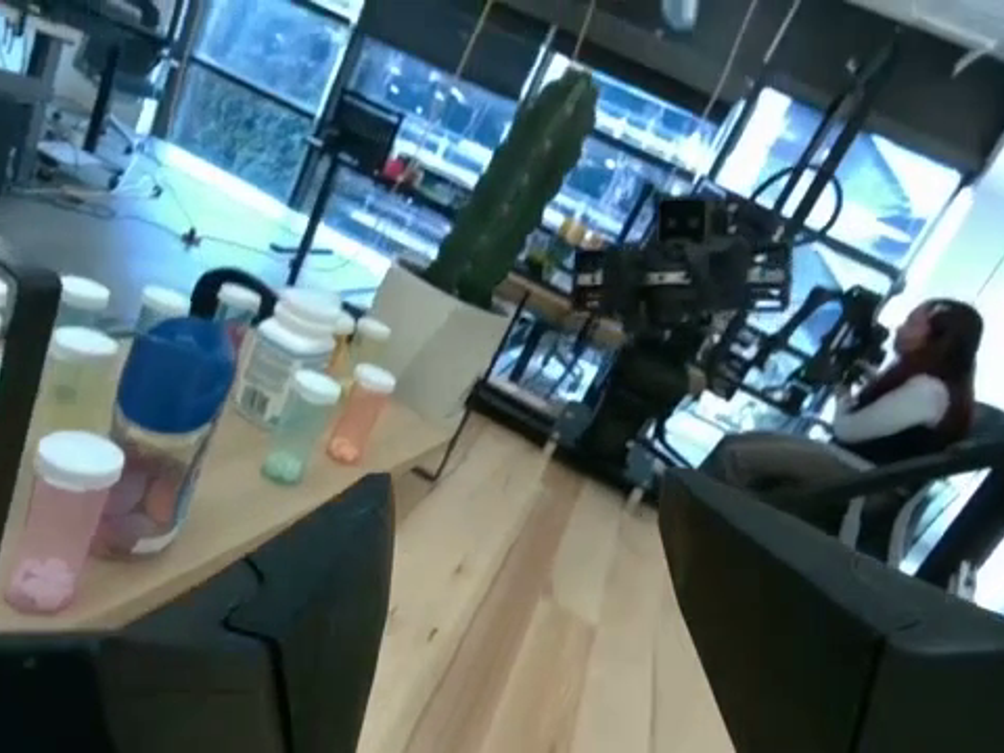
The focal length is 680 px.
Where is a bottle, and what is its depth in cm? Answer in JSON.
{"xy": [78, 459], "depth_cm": 22.2}
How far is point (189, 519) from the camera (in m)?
0.318
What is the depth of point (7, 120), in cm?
300.4
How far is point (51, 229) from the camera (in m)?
3.194
